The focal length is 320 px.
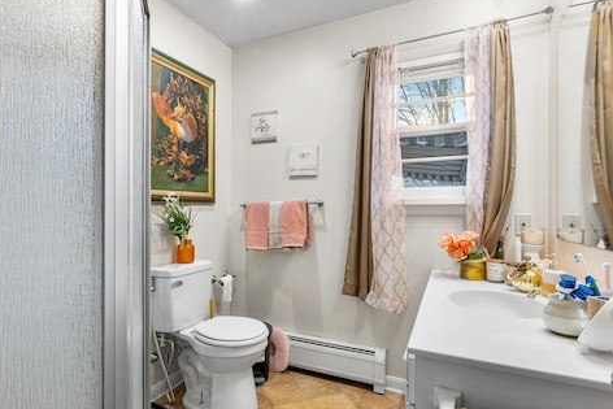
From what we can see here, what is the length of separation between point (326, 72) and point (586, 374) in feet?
6.61

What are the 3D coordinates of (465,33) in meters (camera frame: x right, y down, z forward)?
(0.88, -0.96, 1.90)

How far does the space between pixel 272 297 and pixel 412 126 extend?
59.3 inches

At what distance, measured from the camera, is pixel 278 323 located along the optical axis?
2.32 m

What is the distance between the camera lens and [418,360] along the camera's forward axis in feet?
2.74

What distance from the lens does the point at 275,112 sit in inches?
92.8

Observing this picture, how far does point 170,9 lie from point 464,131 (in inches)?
75.6

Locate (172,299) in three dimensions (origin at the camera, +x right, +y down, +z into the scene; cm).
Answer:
(-74, 52, 170)

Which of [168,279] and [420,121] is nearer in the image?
[168,279]

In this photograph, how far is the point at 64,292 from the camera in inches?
20.0

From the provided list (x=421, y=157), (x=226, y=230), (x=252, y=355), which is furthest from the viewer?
(x=226, y=230)

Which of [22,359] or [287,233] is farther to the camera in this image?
[287,233]

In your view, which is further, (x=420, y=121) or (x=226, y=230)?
(x=226, y=230)

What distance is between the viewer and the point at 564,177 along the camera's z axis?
4.85 ft

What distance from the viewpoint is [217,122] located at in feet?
7.71

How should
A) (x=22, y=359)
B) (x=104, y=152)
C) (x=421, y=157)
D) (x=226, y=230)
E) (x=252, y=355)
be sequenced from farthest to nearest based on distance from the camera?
(x=226, y=230) > (x=421, y=157) > (x=252, y=355) > (x=104, y=152) > (x=22, y=359)

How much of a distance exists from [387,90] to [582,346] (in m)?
1.56

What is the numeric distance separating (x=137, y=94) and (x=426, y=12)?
1.78 metres

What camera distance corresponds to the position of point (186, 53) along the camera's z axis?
2.07 meters

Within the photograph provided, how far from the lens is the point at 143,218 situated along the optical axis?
118 cm

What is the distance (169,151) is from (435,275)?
1.68 meters

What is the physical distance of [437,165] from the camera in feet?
6.65

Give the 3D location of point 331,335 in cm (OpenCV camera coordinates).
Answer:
(16, 89, 219)
